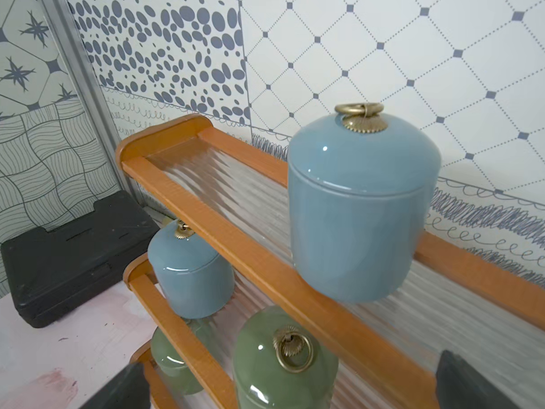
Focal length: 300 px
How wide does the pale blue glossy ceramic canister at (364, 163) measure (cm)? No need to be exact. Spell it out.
seven centimetres
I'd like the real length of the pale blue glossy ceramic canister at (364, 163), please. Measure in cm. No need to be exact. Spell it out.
ten centimetres
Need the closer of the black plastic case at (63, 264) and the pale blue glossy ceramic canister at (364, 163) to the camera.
the pale blue glossy ceramic canister
